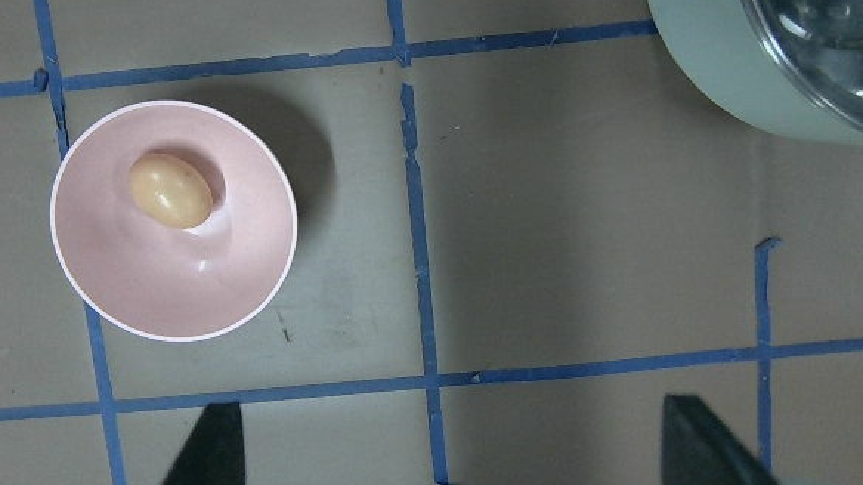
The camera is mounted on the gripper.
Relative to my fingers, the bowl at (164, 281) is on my left.
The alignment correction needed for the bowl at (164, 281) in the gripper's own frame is 0.162 m left and 0.044 m down.
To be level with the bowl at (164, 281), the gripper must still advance 0.283 m.
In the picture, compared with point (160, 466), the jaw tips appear higher.
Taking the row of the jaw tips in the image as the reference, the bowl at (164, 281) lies above it.
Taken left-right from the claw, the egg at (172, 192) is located 0.156 m left.
